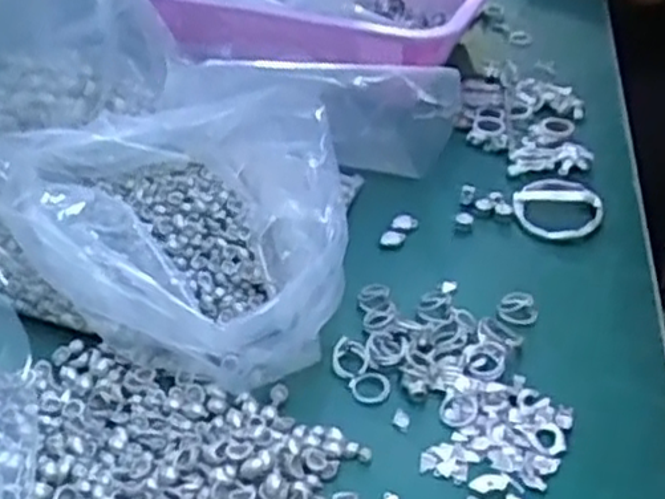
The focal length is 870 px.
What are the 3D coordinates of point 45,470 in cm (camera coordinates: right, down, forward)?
(-13.5, 10.4, 41.0)

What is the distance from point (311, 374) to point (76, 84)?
0.28 meters

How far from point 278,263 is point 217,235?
43 millimetres

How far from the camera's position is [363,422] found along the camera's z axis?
0.46 m

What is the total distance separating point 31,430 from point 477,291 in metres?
0.27

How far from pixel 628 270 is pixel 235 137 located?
0.26 metres

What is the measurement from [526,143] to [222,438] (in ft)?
1.05

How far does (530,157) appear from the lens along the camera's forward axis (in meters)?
0.62

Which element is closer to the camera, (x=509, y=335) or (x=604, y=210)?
(x=509, y=335)

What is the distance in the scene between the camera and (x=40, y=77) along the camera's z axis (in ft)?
2.08

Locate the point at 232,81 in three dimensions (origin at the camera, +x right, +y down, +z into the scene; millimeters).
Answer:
(-62, -104, 543)

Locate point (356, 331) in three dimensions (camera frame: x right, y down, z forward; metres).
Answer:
(0.014, 0.047, 0.505)

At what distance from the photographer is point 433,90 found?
57.5 cm

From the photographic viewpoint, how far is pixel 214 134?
55.3 centimetres

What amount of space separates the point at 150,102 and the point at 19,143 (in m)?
0.15

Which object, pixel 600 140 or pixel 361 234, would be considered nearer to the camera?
pixel 361 234

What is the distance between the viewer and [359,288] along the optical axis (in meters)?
0.53

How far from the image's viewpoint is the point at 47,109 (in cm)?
60.0

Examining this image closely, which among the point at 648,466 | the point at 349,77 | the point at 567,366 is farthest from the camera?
the point at 349,77

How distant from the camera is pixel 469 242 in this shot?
565 millimetres

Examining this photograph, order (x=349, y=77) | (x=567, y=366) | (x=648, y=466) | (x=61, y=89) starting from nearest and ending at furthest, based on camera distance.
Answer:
(x=648, y=466) → (x=567, y=366) → (x=349, y=77) → (x=61, y=89)

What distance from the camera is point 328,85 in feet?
1.79
